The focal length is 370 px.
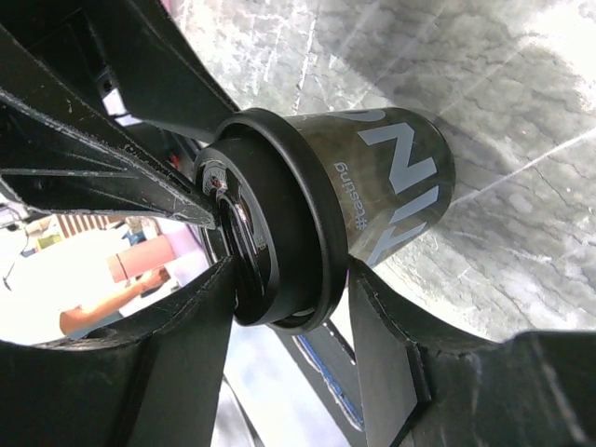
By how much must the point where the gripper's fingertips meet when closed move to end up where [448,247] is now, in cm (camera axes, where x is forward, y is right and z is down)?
(4.4, 8.1, -0.5)

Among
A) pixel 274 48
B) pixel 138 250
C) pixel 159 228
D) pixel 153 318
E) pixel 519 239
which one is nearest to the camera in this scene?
pixel 153 318

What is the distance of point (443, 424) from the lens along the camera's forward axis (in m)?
0.034

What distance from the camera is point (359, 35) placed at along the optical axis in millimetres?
193

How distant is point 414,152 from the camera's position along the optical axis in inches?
6.05

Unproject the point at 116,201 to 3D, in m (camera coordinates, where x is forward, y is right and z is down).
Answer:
(0.155, -0.080, -0.008)

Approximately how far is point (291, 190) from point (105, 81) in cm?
12.2

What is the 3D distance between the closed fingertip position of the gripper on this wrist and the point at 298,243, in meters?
0.036

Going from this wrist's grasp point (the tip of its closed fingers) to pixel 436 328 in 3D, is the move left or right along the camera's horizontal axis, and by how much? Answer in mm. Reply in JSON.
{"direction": "right", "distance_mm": 34}

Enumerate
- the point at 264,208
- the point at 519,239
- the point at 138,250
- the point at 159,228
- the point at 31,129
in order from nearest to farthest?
the point at 264,208 → the point at 31,129 → the point at 519,239 → the point at 138,250 → the point at 159,228

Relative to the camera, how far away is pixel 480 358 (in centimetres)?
3.2

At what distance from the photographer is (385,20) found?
17.7 centimetres

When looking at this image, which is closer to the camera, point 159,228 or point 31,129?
point 31,129

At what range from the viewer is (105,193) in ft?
0.507

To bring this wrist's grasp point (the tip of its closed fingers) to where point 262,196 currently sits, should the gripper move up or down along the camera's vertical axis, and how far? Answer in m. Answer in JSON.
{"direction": "up", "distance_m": 0.026}

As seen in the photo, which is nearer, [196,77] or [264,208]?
[264,208]

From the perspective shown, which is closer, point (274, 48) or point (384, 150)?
point (384, 150)

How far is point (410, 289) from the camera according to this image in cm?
22.9

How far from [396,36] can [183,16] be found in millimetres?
272

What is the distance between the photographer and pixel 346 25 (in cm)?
19.7

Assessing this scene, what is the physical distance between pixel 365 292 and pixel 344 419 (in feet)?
0.111

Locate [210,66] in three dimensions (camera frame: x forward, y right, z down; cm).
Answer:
(34.7, -9.0, -14.8)

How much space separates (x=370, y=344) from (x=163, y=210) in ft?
0.377

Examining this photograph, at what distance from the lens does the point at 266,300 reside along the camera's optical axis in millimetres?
124

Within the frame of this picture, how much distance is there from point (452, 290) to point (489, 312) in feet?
0.072

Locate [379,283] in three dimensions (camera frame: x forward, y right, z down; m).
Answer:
(0.110, 0.022, 0.019)

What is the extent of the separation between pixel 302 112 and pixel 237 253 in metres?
0.147
